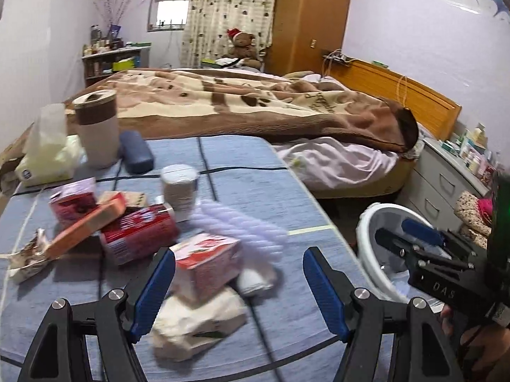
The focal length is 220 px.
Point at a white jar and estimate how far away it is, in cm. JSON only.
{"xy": [180, 189], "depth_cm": 25.7}
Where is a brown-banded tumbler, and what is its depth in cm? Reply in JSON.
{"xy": [97, 129], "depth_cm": 30.0}
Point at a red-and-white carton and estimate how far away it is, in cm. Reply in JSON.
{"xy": [208, 263], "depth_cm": 17.1}
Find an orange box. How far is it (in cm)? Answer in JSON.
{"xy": [84, 228], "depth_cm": 17.9}
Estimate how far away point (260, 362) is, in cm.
15.4
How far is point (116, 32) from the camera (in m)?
1.699
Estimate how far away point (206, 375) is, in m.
0.138
